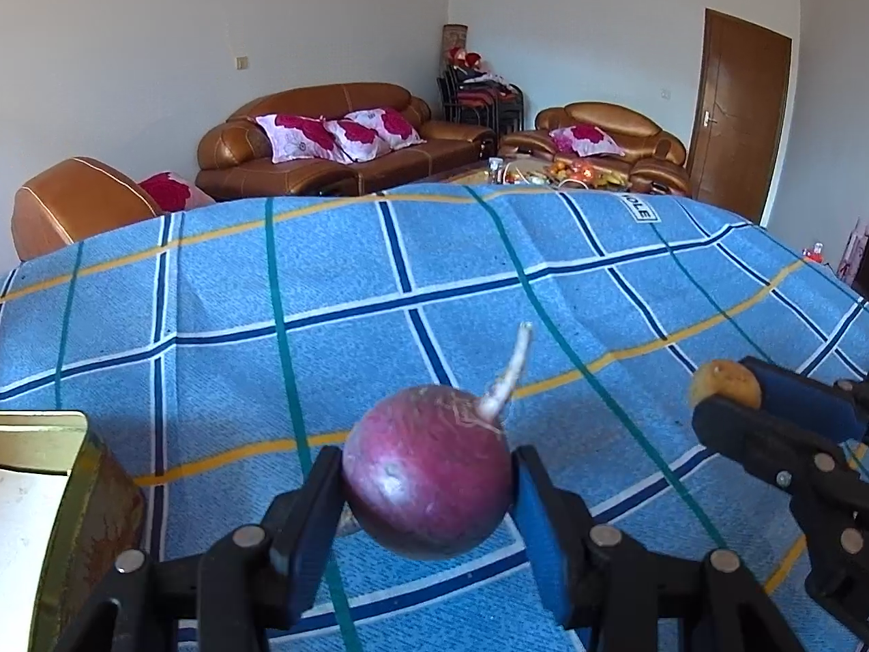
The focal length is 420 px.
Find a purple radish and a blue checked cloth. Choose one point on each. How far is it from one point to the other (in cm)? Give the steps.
Purple radish: at (430, 485), depth ≈ 9.2 cm
Blue checked cloth: at (225, 341), depth ≈ 21.4 cm
Difference across the image ≈ 11.9 cm
Depth difference = 21.4 − 9.2 = 12.2 cm
Total distance = √(difference across the image² + depth difference²) = √(11.9² + 12.2²) = 17.0 cm
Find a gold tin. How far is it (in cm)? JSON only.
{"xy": [99, 516], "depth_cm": 11.1}
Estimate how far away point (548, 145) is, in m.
2.79
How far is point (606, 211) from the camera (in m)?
0.31
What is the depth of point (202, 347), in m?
0.21
